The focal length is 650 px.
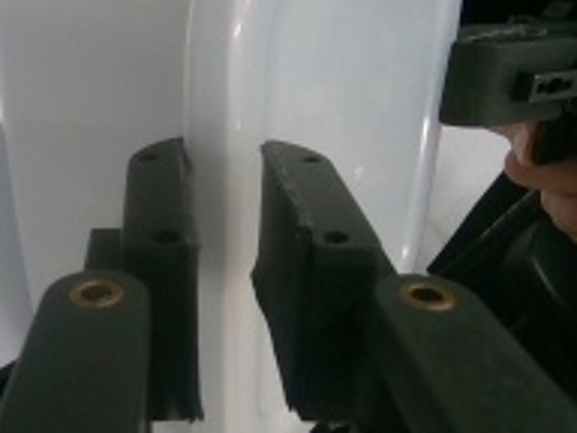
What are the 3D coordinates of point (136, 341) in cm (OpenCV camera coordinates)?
(-1.6, 1.3, 6.5)

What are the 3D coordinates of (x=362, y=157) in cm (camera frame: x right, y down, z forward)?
(2.0, -1.7, 19.6)

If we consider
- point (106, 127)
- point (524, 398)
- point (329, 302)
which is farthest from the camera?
point (106, 127)

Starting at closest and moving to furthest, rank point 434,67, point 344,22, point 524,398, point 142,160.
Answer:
point 524,398 → point 142,160 → point 344,22 → point 434,67

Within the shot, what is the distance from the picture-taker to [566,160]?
0.269m

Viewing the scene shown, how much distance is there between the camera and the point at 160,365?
8.2 cm

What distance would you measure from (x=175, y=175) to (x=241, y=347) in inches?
1.78

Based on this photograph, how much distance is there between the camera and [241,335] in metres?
0.129

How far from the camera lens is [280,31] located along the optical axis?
0.426 feet

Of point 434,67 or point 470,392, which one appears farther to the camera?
point 434,67

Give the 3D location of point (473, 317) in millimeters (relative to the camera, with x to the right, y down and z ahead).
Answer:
(20, 11, 76)

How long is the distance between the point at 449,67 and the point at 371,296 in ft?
0.476

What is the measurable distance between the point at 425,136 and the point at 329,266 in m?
0.142

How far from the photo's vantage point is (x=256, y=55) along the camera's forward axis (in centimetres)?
11.3

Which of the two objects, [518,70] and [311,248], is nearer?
[311,248]

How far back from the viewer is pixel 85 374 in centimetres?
6.0

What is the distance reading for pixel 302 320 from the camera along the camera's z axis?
8.5 centimetres

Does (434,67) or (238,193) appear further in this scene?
(434,67)

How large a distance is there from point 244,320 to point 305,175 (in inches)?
1.52

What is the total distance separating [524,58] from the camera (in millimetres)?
206

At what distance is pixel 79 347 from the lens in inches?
2.49

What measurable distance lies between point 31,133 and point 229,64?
0.076 m

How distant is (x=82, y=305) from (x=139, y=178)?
0.104 feet
